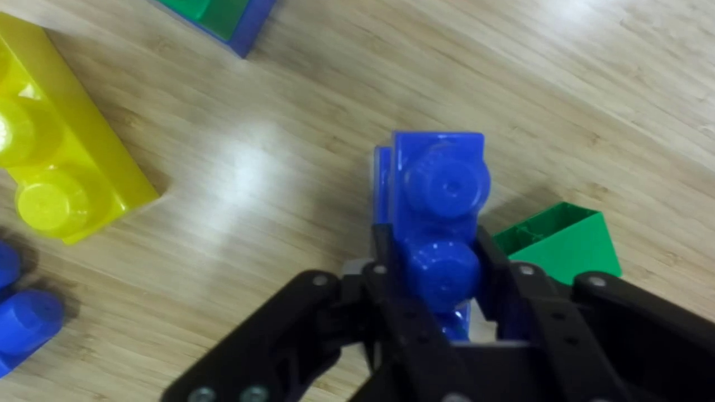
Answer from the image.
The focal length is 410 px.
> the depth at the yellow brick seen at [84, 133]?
17.6 centimetres.
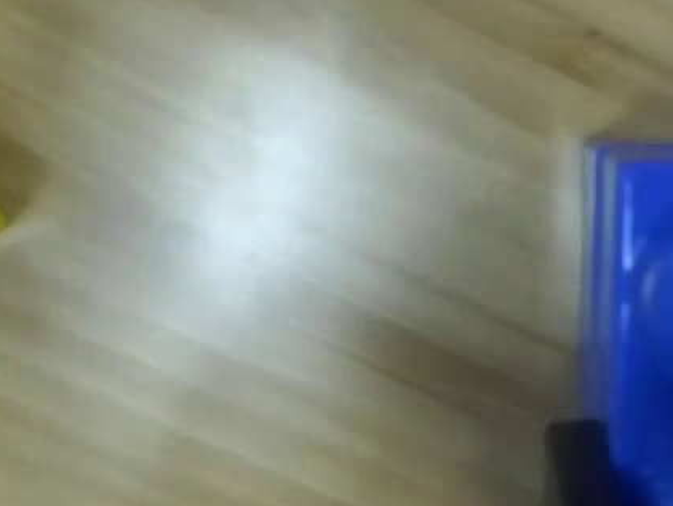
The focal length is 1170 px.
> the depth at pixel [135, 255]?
19.1 centimetres.
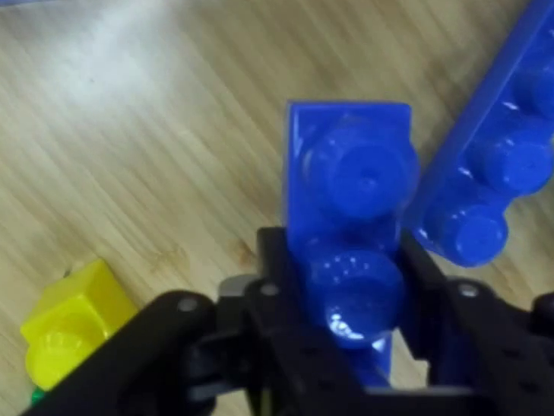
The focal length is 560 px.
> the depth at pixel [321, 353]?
9.7 centimetres.
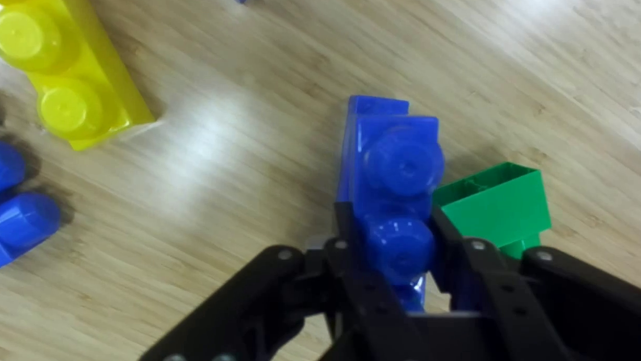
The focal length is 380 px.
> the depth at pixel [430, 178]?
12.9 centimetres.
